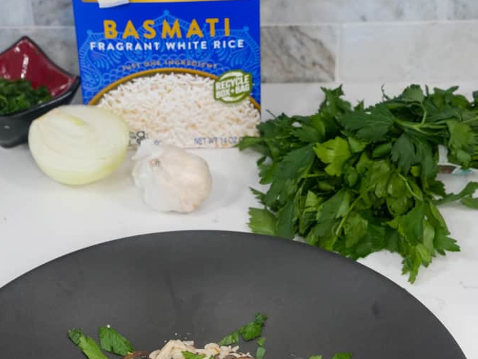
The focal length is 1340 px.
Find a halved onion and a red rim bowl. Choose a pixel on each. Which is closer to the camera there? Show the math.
Halved onion: pixel (78, 143), depth ≈ 82.8 cm
Red rim bowl: pixel (13, 69), depth ≈ 93.3 cm
Depths: 82.8 < 93.3
Closer: halved onion
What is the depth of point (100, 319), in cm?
71.2
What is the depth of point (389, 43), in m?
0.95
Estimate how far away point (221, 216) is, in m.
0.82
